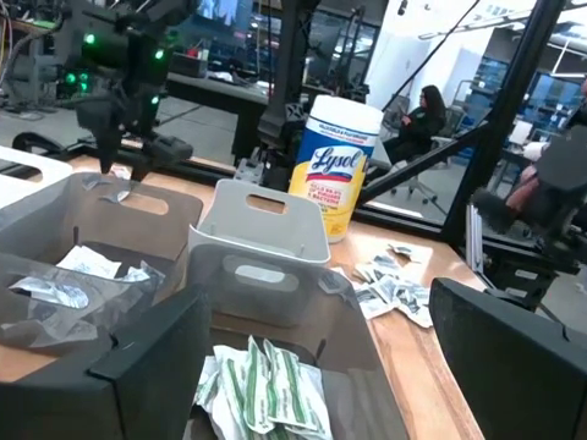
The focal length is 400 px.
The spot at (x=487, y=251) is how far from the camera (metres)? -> 0.778 m.
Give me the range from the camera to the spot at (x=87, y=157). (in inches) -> 27.8 in.
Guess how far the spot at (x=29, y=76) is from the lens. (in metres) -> 3.647 m.
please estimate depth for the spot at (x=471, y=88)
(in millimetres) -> 4046 mm.
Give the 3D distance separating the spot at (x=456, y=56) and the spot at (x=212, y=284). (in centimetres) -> 436.1 cm.
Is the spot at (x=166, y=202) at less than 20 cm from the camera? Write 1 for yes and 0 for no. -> 0
